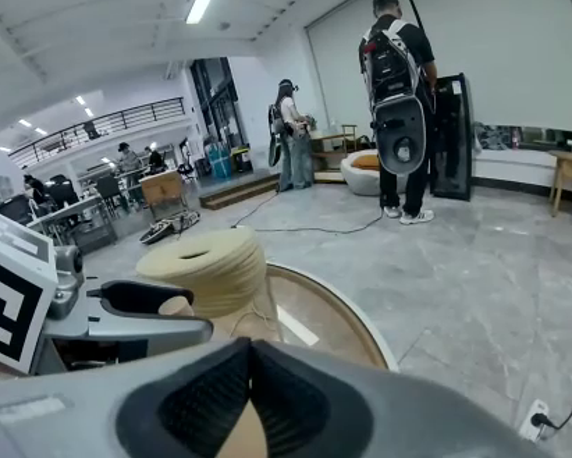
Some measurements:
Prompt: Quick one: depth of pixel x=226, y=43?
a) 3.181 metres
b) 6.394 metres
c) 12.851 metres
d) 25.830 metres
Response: a

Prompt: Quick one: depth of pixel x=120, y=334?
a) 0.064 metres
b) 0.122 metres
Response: b

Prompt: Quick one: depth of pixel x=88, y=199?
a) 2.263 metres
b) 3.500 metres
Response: a

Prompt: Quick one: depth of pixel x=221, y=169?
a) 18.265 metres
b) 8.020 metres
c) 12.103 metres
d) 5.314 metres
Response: d

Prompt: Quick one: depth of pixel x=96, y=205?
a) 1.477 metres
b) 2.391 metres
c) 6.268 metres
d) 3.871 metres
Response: b

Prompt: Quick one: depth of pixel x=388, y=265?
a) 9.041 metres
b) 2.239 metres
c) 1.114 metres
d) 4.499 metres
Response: c

